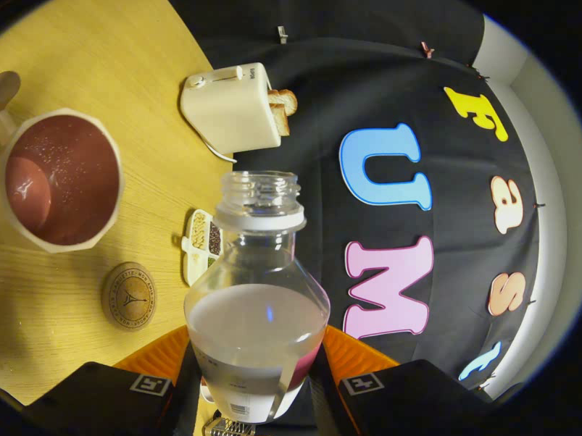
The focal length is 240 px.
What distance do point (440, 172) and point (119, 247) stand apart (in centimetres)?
89.7

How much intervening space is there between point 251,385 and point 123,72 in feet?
1.30

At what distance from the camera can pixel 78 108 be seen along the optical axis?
143 millimetres

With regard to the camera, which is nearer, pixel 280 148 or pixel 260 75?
pixel 260 75

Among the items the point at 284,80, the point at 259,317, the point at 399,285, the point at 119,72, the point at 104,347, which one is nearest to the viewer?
the point at 259,317

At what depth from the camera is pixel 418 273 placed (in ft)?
2.14

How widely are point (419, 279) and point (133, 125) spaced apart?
82.5 cm

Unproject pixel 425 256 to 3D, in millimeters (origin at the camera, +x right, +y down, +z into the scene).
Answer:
(430, 135, 661)

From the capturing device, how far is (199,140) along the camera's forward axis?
45.7 cm

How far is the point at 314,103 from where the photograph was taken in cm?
73.6

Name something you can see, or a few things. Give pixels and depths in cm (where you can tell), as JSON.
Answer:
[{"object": "small divided tray", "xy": [201, 242], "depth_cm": 36.3}, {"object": "cup", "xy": [51, 181]}, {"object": "clear bottle", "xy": [257, 300]}, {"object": "round coaster", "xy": [129, 296], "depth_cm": 20.7}, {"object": "cream toaster", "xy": [232, 109], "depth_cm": 35.2}, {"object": "wooden worktop", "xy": [94, 40]}]

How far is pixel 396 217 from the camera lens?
680mm

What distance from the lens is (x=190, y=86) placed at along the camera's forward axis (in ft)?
1.09

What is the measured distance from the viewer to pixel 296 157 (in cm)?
71.0

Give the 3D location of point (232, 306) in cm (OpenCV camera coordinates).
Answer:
(-2.2, 3.9, 8.3)

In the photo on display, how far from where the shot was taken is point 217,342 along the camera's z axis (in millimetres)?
76

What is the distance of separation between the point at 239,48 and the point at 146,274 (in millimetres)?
1037

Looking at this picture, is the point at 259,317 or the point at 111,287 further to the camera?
the point at 111,287
